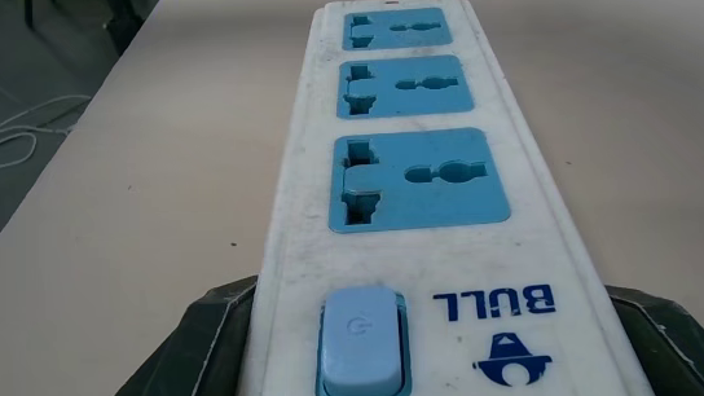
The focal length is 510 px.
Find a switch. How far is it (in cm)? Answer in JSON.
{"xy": [360, 351], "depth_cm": 6.7}
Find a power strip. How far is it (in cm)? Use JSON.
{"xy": [441, 364], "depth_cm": 6.9}
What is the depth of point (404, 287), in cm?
7.7
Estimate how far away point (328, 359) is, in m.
0.07
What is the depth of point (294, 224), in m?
0.09
